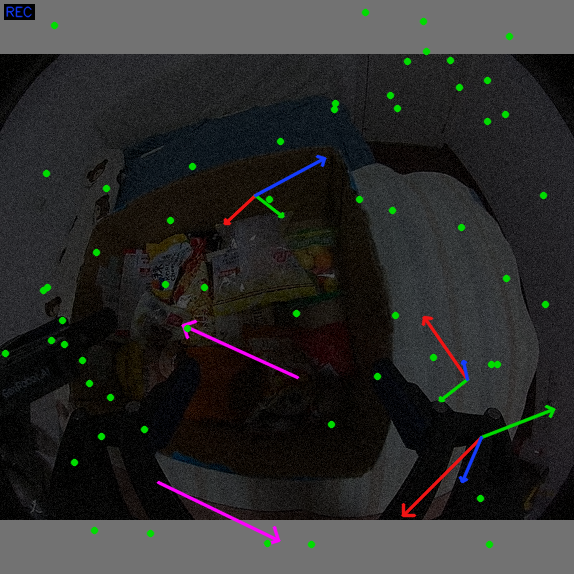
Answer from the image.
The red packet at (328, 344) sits 0.222 m from the camera.
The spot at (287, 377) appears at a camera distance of 0.210 m.
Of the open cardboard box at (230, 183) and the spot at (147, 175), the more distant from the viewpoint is the spot at (147, 175).
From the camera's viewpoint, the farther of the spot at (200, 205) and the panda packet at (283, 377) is the spot at (200, 205).
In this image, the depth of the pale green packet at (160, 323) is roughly 0.232 m.
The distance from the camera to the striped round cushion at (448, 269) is 0.225 m.
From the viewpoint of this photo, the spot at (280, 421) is 0.202 m away.
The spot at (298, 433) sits 0.197 m from the camera.
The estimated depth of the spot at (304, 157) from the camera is 0.191 m.
